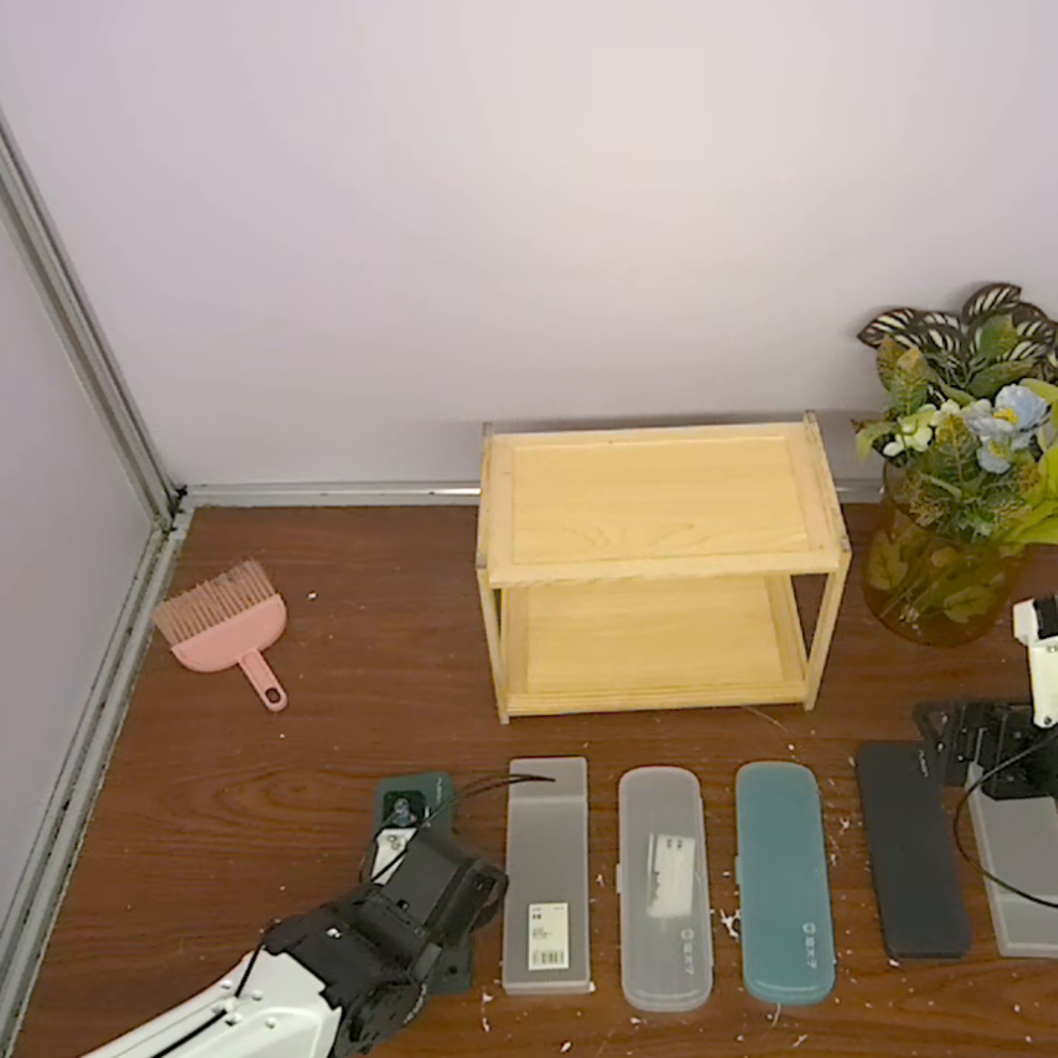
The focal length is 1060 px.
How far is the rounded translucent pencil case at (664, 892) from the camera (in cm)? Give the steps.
Edges: (664, 768), (664, 1017)
Physical size ~ 21.8 cm
Size in pixels = 1017 - 768 = 249 px
Distance = focal length * physical size / size in pixels = 1060 * 21.8 / 249 = 92.8 cm
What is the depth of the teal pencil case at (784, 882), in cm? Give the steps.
Edges: (779, 761), (790, 1002)
Physical size ~ 21.4 cm
Size in pixels = sqrt((790 - 779)**2 + (1002 - 761)**2) = 241 px
Distance = focal length * physical size / size in pixels = 1060 * 21.4 / 241 = 94.1 cm
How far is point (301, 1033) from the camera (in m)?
0.57
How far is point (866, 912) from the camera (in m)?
0.92
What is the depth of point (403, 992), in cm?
64.1
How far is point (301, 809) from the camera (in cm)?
98.5
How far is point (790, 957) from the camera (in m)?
0.87
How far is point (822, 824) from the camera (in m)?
0.96
